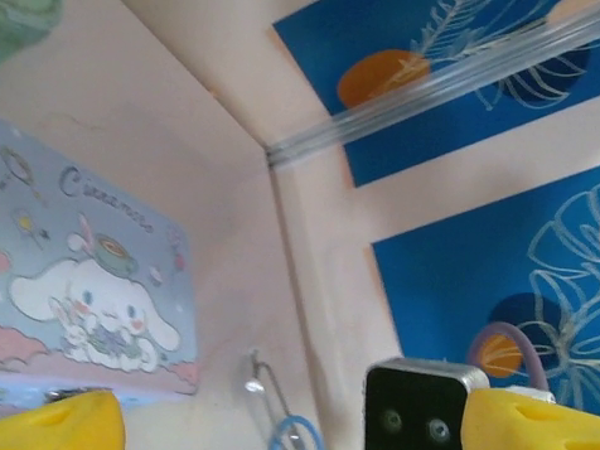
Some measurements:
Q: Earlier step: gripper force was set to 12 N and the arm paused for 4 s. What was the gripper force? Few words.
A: 12 N
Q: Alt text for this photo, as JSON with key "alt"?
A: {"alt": "Tilted view from between yellow gripper tips of a pale blue cartoon box, a black and silver object, and blue pictures with line-drawn plants on a pale wall"}
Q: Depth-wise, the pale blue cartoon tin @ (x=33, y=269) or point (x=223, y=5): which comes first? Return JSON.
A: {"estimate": "pale blue cartoon tin @ (x=33, y=269)"}
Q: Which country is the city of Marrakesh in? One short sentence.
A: Marrakesh is in Morocco.
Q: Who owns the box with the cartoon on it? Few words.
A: Can't tell from the photo.
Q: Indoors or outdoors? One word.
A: Indoors
